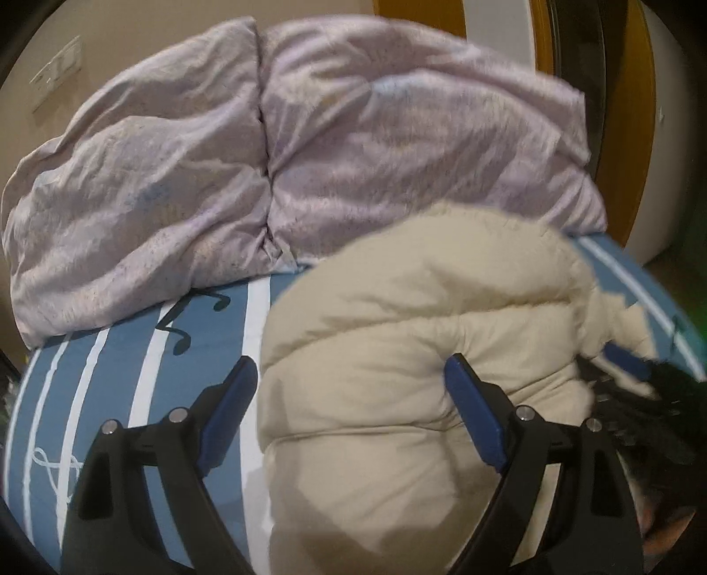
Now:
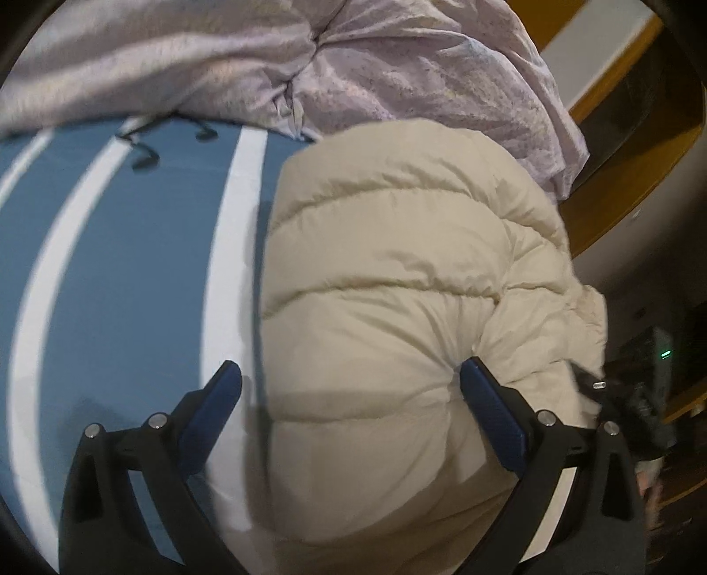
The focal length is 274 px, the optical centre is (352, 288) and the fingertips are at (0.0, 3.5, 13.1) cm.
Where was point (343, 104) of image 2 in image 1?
[314, 223]
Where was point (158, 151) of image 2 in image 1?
[188, 332]
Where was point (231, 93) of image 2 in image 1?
[221, 262]
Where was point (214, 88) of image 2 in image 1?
[206, 264]
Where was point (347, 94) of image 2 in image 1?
[312, 213]
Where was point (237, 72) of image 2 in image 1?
[215, 244]
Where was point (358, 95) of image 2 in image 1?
[322, 207]
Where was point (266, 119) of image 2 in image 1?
[263, 267]
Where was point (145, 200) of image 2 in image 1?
[187, 376]
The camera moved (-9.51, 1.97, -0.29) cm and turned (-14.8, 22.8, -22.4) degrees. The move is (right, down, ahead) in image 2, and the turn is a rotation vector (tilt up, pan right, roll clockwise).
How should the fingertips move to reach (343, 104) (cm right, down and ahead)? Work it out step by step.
Same point in image 1: (314, 223)
Lens distortion: large, but it mostly cancels out here
With the camera's turn undone = (314, 223) rotated by (14.8, -22.8, 22.4) degrees = (233, 90)
Disparity in x = 233 − 343 = -110 px
Pixels from centre = 233 − 352 = -119 px
Depth = (focal length × move right − pixels from centre × move ahead) / disparity = (274 × (-9.51) − (-119) × (-0.29)) / (-110) = (-2605.74 − 34.51) / (-110) = -2640.25 / (-110) = 24.0 cm
Right of the camera ≈ -0.9 cm
Down from the camera ≈ -19.3 cm
Offset = (right, down, depth) − fingertips = (-0.9, -19.3, 24.0) − (0.0, 3.5, 13.1) = (-0.9, -22.8, 10.9) cm
Between the fingers? no
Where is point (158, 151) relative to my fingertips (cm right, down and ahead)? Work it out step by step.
Same point in image 1: (188, 332)
Lens distortion: too large to triangulate
Depth ≈ 17.0 cm
Right of the camera ≈ -16.8 cm
Down from the camera ≈ -11.9 cm
Offset = (right, down, depth) − fingertips = (-16.8, -11.9, 17.0) − (0.0, 3.5, 13.1) = (-16.8, -15.4, 3.9) cm
Between the fingers? no
